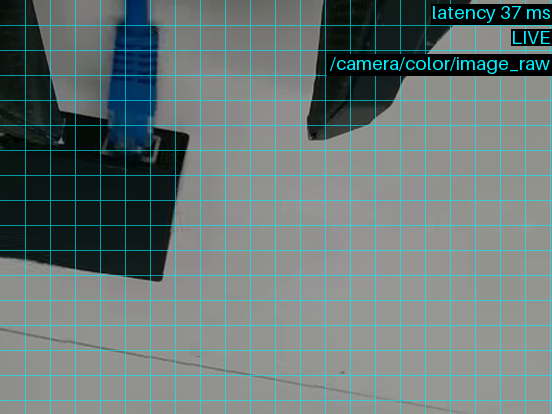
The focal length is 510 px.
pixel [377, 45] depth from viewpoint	7 centimetres.
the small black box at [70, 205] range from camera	14 centimetres.
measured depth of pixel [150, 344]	22 centimetres.
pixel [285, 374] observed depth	24 centimetres.
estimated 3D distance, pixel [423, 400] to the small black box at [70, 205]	20 centimetres.
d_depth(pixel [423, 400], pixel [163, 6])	15 centimetres.
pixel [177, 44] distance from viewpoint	12 centimetres.
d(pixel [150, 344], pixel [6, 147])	12 centimetres.
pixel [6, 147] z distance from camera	12 centimetres.
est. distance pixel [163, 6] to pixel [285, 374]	18 centimetres.
